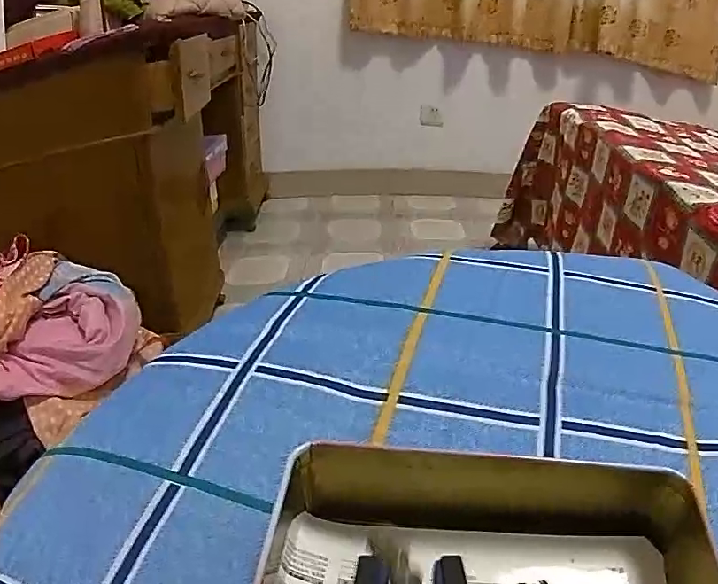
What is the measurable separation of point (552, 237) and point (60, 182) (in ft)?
3.568

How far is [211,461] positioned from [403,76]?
204.2 cm

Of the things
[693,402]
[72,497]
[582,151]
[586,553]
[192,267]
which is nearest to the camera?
[586,553]

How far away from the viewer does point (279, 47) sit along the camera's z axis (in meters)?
1.968

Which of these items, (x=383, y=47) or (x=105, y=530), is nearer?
(x=105, y=530)

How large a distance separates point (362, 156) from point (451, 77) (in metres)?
0.482

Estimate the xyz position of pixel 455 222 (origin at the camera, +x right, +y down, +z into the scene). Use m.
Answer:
(0.355, -0.268, 2.031)

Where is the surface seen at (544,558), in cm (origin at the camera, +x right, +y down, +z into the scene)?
(7.2, 10.0, 18.2)

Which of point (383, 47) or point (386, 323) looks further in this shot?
point (383, 47)

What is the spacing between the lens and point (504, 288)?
1.162 feet

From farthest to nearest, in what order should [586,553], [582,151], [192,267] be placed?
[192,267] > [582,151] > [586,553]

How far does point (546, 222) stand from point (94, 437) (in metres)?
1.215

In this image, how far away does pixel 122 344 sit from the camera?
99.5 centimetres

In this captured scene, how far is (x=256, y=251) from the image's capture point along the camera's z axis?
1.839 metres

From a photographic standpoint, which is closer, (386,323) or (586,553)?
(586,553)

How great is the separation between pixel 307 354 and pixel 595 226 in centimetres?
83.8

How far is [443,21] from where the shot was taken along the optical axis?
185.2cm

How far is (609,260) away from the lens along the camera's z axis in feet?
1.299

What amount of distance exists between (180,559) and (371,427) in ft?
0.353

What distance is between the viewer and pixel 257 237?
6.358ft

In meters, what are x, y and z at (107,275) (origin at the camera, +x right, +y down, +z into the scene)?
(-0.533, -0.061, 1.082)

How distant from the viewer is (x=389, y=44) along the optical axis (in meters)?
1.967

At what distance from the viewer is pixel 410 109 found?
6.894ft
